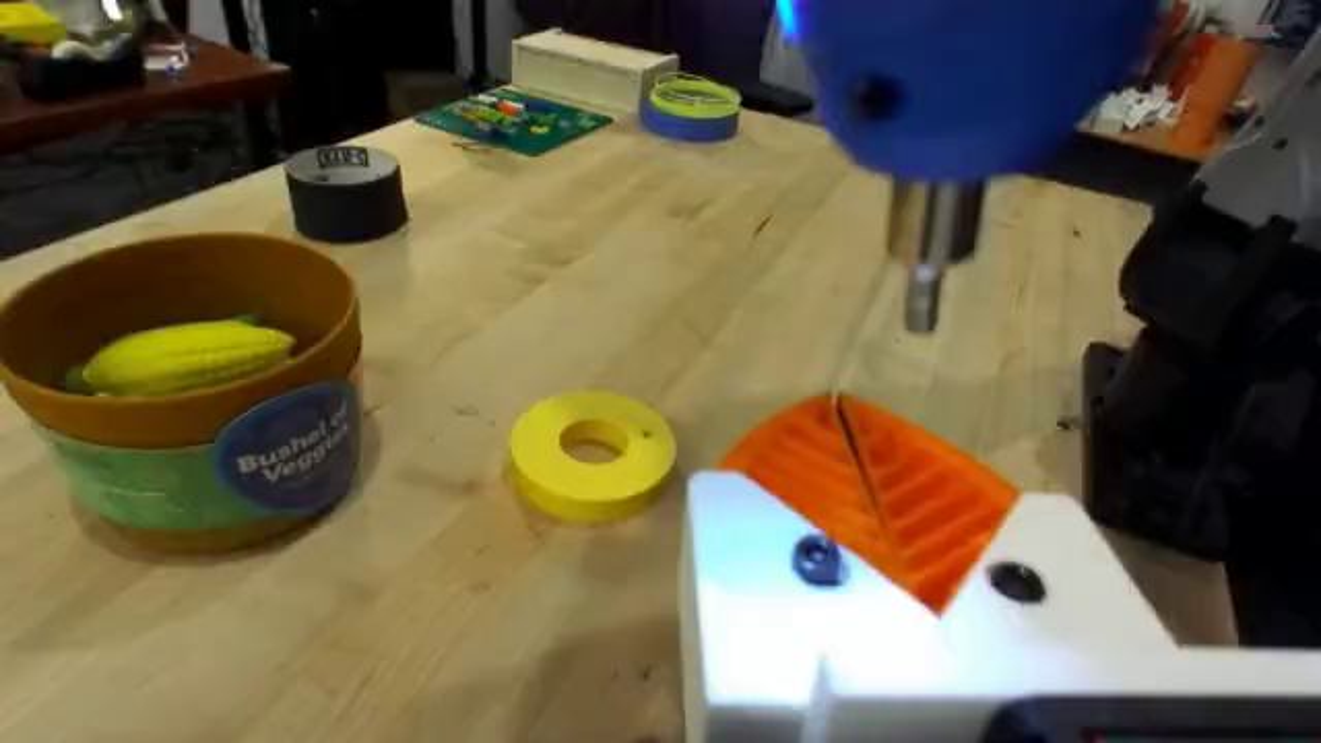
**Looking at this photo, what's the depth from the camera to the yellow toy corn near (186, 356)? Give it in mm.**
Approximately 340 mm.

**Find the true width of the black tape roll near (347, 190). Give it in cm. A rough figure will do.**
Approximately 8 cm.

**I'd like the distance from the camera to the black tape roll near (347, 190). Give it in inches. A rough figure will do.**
Approximately 22 in.

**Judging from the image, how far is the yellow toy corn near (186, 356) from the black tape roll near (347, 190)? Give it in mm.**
Approximately 260 mm.

